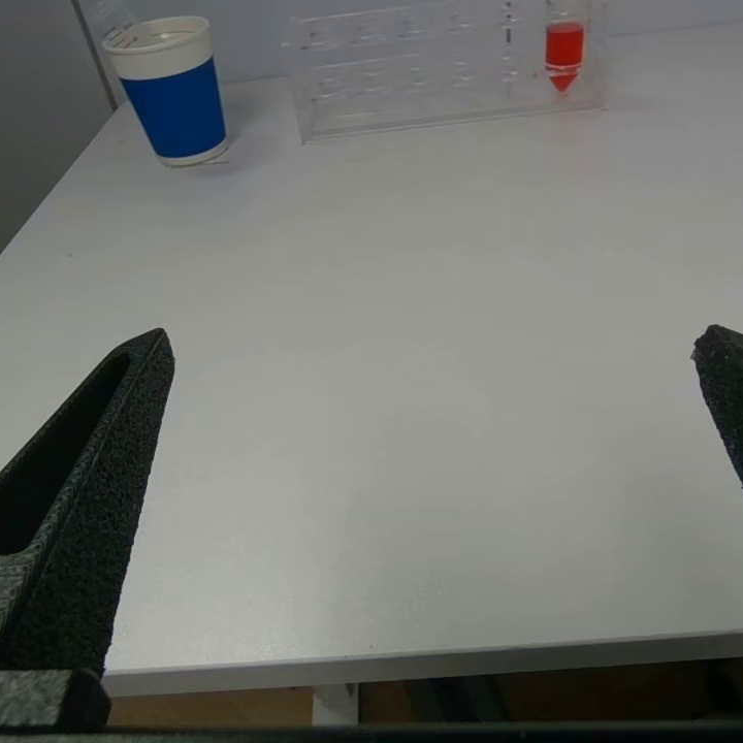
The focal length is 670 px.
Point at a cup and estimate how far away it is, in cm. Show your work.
Location: (162, 58)
Endpoints: (130, 99), (218, 85)
Apparent size = √((218 - 130)² + (99 - 85)²) = 89 px
True size ≈ 6.6 cm
Depth = focal length × true size / apparent size = 670 × 6.6 / 89 = 49.7 cm
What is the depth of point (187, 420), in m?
0.31
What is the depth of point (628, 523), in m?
0.24
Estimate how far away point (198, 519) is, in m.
0.27
